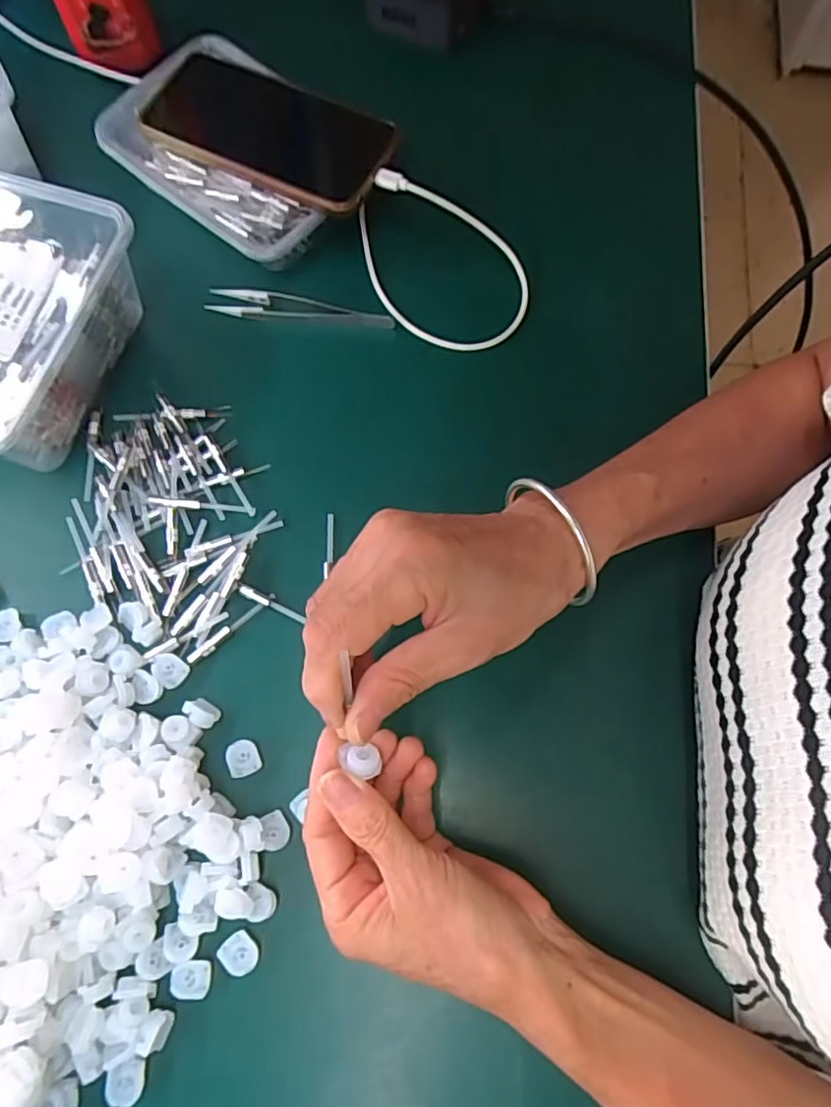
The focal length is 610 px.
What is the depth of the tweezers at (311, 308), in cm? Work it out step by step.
Opposite edges: (205, 303), (393, 318)
Actual span across the line of sight ≈ 12.5 cm
Apparent span = √((393 - 205)² + (318 - 303)²) = 189 px
Depth = focal length × actual span / apparent span = 610 × 12.5 / 189 = 40.3 cm
